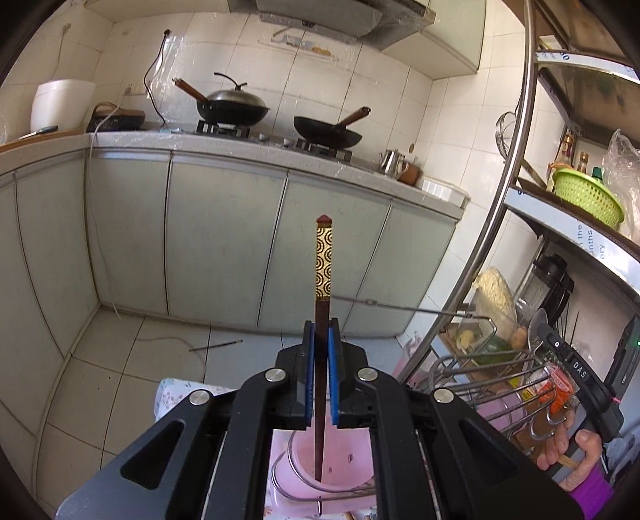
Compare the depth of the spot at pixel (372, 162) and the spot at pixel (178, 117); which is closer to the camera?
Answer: The spot at pixel (178, 117).
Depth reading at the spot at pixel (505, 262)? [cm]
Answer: 72.7 cm.
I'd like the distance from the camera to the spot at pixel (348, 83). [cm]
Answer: 107.8 cm.
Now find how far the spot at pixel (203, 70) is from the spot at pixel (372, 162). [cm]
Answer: 109.6 cm.
